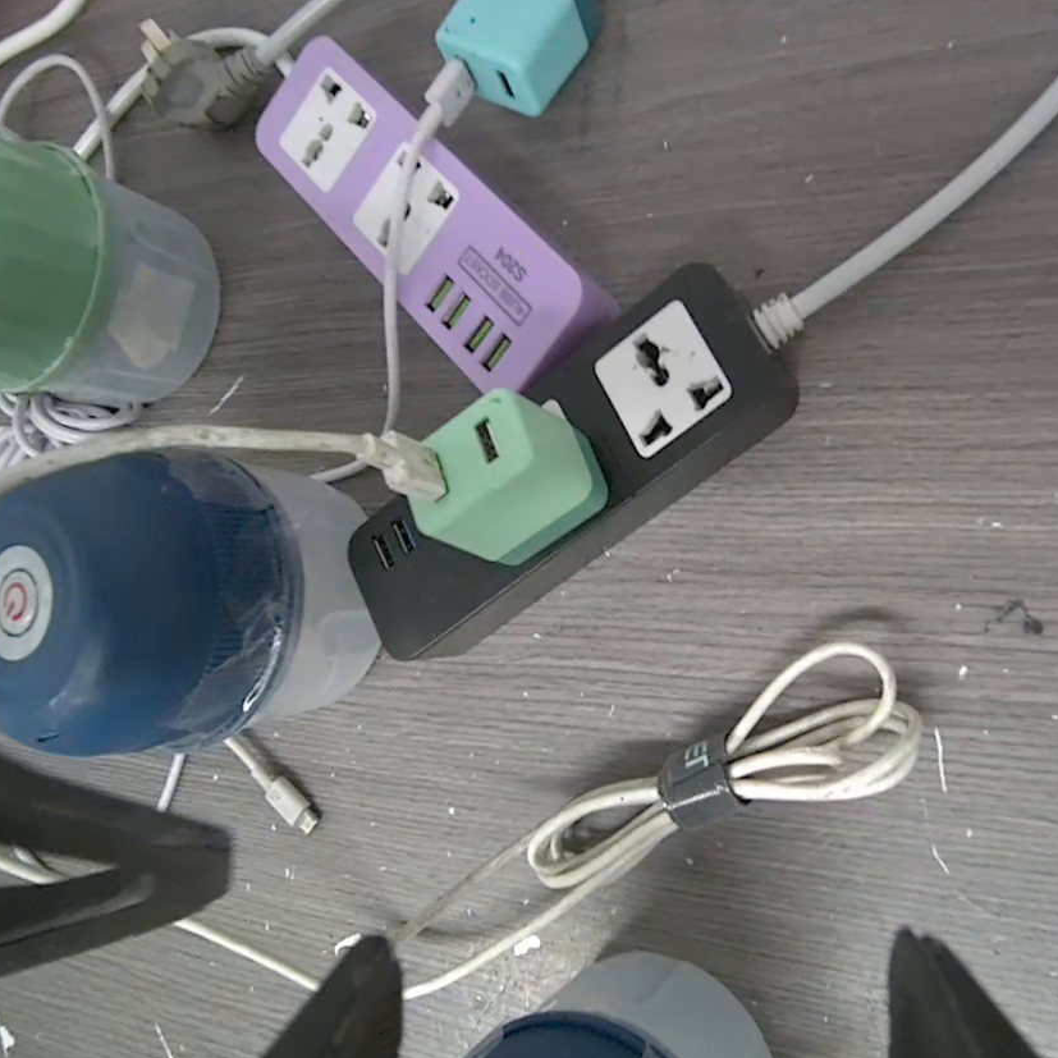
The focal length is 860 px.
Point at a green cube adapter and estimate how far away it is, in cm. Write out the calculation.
Position in the image: (520, 466)
Opposite edges: (424, 533), (575, 430)
Size in the image = sqrt((575 - 424)**2 + (533 - 430)**2) = 183 px
Physical size ~ 4.7 cm
Depth = focal length * physical size / size in the image = 860 * 4.7 / 183 = 22.1 cm
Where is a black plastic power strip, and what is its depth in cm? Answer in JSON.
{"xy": [435, 594], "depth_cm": 25.5}
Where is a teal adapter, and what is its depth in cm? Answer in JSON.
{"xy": [520, 28], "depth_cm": 28.8}
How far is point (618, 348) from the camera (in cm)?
25.2
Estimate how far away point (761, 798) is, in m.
0.272
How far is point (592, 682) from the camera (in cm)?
29.8
